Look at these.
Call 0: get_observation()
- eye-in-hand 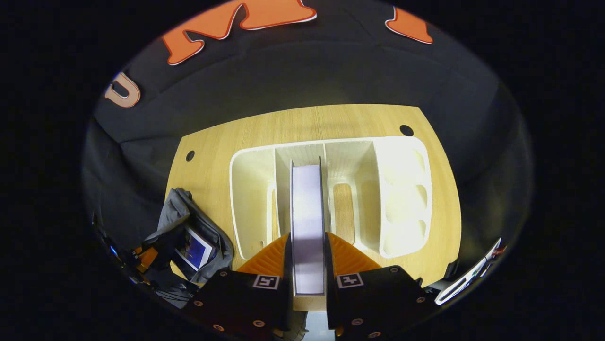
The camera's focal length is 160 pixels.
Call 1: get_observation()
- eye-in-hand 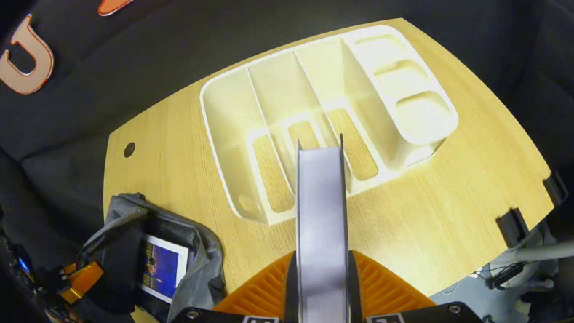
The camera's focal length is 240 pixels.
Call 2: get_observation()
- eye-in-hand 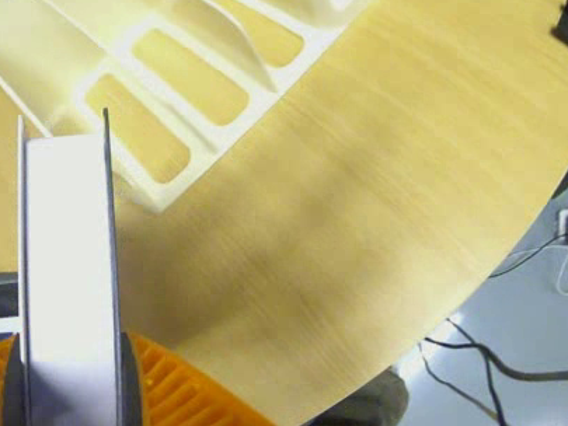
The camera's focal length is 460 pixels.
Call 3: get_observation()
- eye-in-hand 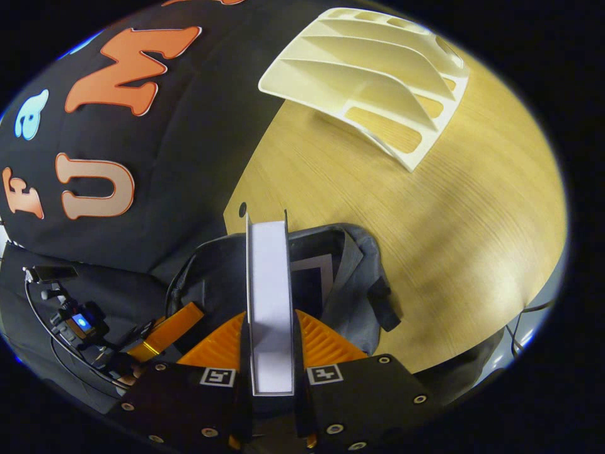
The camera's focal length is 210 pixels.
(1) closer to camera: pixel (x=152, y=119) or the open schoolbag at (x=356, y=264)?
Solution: The open schoolbag at (x=356, y=264).
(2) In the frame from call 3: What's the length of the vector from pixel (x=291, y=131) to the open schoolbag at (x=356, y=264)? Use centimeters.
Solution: 44.3 cm.
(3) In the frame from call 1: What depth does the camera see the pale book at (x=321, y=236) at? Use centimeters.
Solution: 14.1 cm.
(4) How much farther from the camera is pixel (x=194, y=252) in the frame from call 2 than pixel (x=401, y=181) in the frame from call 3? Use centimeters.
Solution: 13.8 cm.
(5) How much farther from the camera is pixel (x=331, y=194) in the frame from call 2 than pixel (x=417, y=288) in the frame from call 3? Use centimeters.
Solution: 15.7 cm.
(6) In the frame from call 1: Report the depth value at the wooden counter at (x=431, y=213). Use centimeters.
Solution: 34.3 cm.
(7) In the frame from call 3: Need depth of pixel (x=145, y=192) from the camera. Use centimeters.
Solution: 53.2 cm.
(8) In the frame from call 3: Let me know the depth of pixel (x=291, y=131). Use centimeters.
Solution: 51.2 cm.
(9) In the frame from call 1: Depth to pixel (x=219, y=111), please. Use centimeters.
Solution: 38.9 cm.
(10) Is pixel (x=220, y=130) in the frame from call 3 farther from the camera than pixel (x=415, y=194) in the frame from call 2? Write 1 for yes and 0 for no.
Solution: 1
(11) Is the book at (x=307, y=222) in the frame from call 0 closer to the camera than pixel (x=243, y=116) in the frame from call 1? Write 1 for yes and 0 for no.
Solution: 1
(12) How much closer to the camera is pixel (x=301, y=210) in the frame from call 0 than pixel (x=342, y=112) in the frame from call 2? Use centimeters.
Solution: 26.4 cm.
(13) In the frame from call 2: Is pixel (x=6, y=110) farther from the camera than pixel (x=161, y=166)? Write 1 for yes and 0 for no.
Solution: 1
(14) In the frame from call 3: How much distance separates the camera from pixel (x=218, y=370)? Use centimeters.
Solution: 5.9 cm.
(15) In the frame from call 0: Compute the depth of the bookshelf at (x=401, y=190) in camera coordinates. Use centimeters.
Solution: 21.0 cm.
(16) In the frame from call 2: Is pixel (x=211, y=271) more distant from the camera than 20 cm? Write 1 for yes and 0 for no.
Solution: 1
